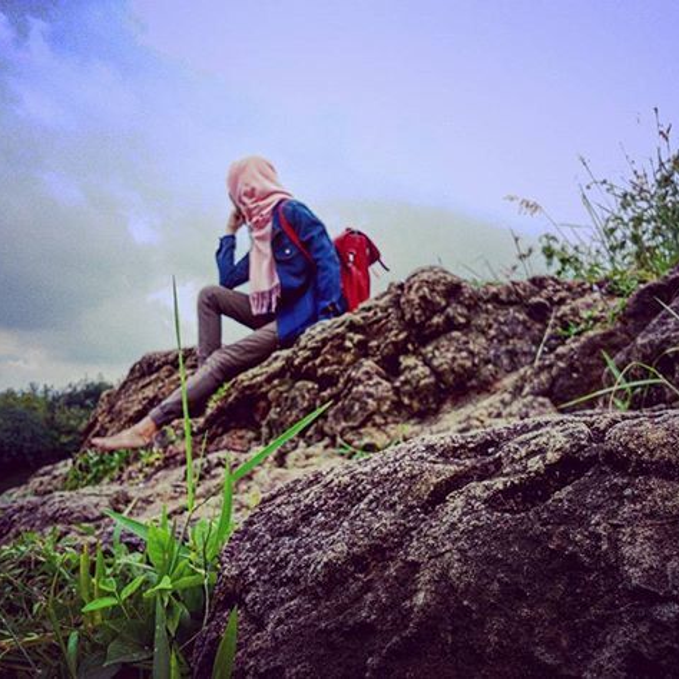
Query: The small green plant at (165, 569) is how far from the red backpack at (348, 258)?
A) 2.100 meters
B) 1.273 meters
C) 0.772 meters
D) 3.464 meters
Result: A
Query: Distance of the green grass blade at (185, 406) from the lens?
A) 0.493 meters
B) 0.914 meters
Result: B
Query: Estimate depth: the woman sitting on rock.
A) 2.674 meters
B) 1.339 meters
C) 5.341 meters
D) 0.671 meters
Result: A
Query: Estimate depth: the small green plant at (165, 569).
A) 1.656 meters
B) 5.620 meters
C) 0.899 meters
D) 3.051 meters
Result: C
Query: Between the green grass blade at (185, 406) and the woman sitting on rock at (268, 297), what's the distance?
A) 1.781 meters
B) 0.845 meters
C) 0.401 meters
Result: A
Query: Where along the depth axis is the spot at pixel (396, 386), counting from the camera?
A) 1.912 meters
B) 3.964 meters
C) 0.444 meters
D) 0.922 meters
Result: A
